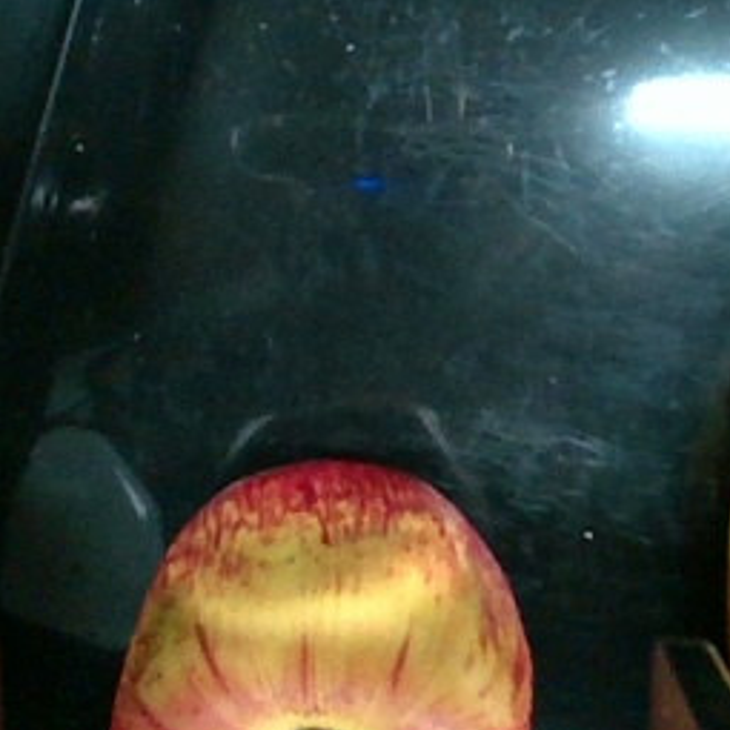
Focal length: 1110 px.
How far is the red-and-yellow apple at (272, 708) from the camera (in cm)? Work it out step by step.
Physical size ≈ 6.3 cm
Edges: (113, 708), (531, 708)
Size in the image = 531 − 113 = 418 px
Depth = focal length × physical size / size in the image = 1110 × 6.3 / 418 = 16.7 cm
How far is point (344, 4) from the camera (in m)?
0.21
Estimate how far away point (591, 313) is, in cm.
22.1
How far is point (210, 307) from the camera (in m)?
0.22
